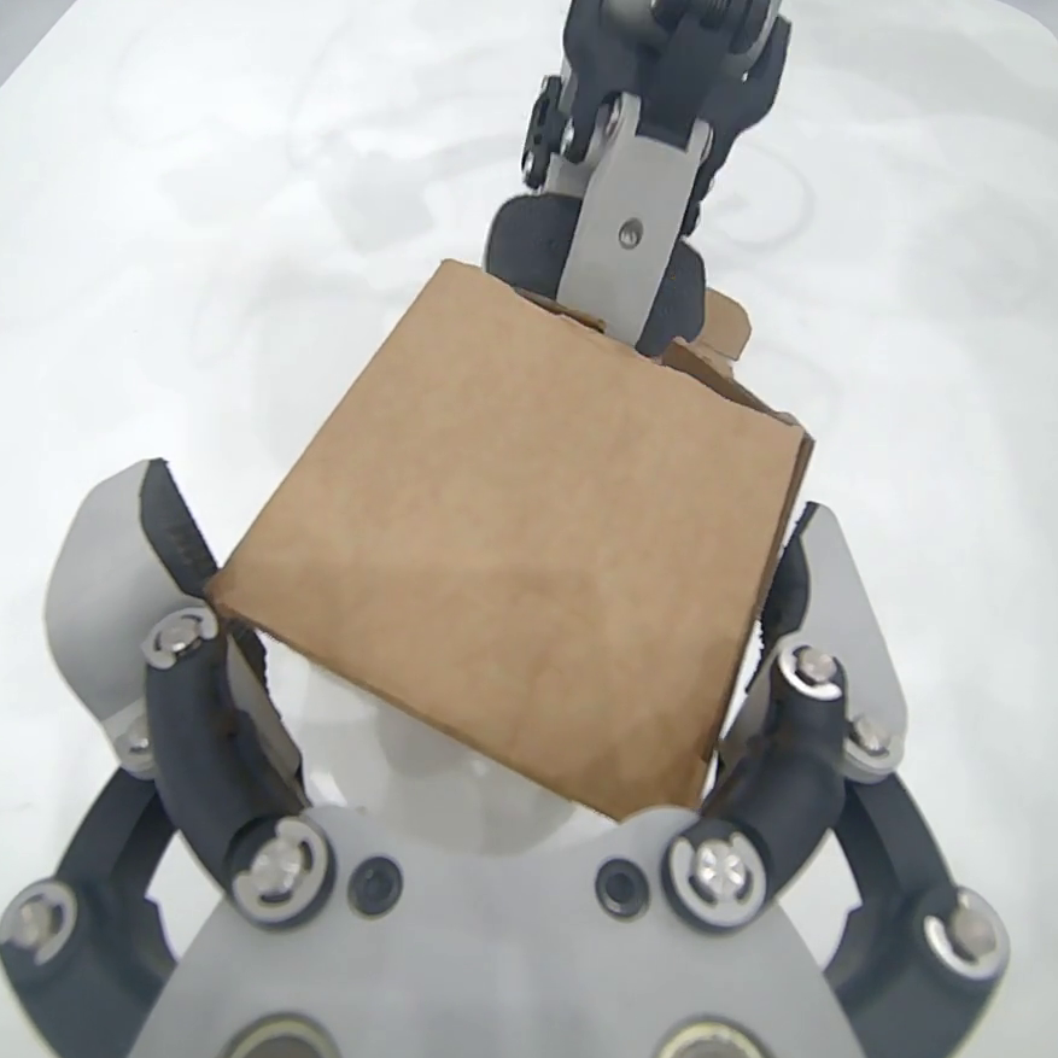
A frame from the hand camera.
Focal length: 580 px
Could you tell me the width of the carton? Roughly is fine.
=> Something like 8 cm.
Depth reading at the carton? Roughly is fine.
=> 9 cm, roughly.
